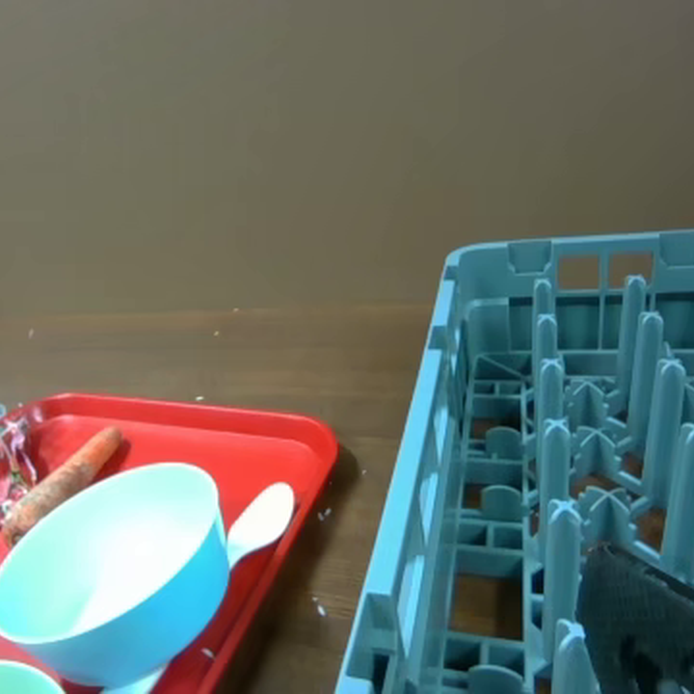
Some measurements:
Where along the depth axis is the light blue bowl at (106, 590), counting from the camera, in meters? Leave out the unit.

0.341

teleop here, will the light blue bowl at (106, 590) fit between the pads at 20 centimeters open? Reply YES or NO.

YES

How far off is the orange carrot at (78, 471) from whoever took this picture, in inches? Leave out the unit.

16.4

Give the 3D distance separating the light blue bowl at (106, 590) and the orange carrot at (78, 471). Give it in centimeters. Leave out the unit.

9.9

